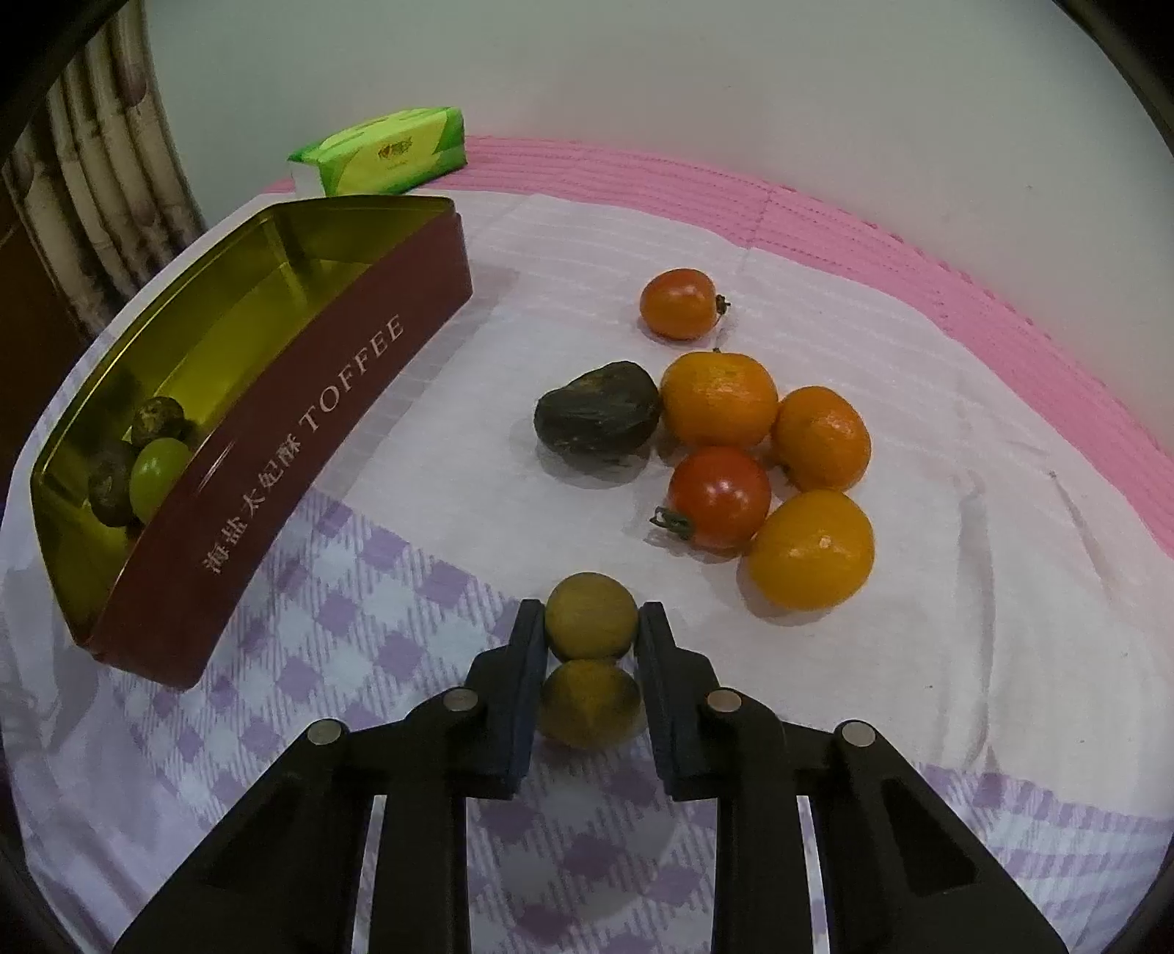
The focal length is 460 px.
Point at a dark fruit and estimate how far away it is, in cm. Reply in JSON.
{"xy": [596, 419], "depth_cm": 13.2}
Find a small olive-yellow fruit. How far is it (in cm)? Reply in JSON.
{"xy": [591, 617], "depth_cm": 11.0}
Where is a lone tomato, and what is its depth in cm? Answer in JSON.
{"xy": [679, 303], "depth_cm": 17.2}
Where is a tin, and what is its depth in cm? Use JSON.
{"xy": [309, 434], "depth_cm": 14.2}
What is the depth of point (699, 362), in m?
0.14
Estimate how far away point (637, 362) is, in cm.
18.2
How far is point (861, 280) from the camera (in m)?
0.23
